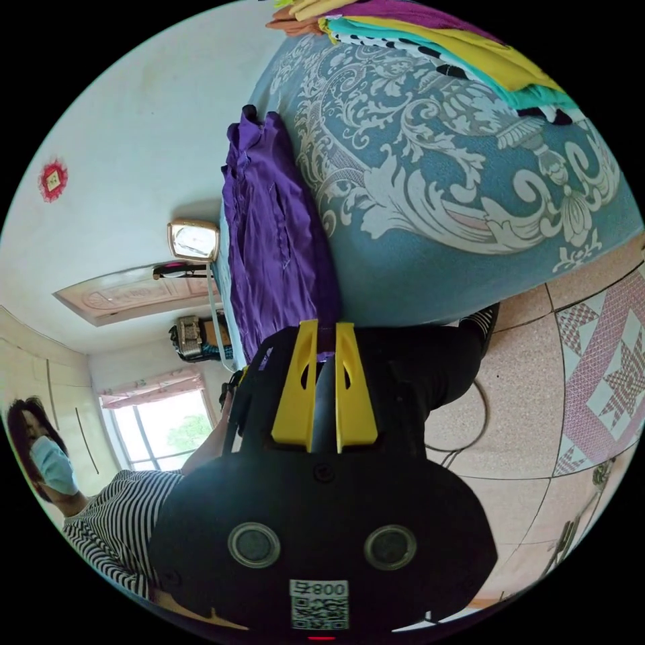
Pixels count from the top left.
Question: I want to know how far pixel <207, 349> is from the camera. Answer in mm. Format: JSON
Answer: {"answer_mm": 2535}

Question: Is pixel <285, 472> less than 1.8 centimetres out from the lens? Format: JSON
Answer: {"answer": false}

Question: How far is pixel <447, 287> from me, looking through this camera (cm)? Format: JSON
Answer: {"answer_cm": 13.0}

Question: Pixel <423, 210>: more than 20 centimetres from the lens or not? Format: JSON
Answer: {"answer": false}

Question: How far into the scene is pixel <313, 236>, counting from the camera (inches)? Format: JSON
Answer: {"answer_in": 8.0}

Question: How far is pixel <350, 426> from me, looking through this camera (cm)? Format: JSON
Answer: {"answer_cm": 6.3}

